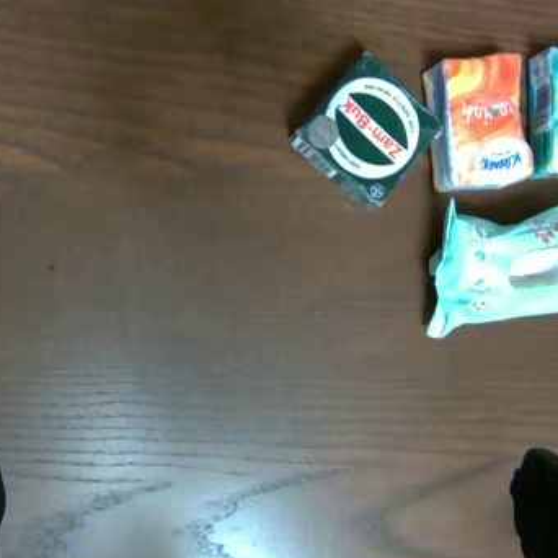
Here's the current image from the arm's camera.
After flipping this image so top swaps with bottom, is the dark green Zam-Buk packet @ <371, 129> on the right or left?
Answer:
Right
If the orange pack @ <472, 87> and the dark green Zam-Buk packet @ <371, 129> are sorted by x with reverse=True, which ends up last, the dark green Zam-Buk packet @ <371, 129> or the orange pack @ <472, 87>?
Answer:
The dark green Zam-Buk packet
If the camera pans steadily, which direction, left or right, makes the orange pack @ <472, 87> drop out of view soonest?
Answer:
Left
